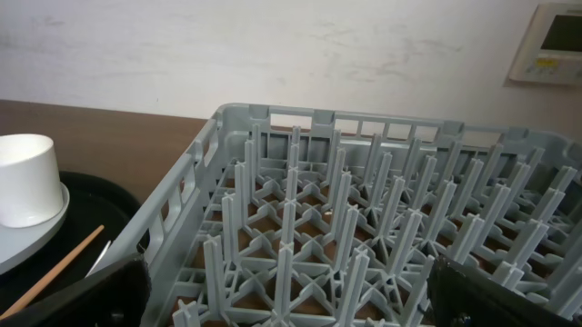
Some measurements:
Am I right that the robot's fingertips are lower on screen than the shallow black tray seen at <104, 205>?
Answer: yes
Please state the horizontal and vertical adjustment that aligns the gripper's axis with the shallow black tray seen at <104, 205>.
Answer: 231 millimeters to the left and 129 millimeters down
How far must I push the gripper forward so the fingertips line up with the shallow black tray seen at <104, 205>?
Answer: 236 millimeters
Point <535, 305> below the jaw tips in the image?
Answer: yes
